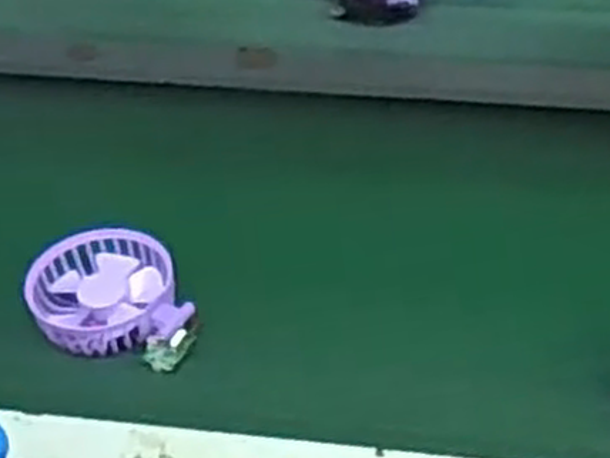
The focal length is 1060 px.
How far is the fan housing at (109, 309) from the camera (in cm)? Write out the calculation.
Edges: (24, 303), (194, 304)
Physical span ~ 10.6 cm
Span in the image = sqrt((194 - 24)**2 + (304 - 303)**2) = 170 px
Distance = focal length * physical span / span in the image = 1060 * 10.6 / 170 = 66.1 cm
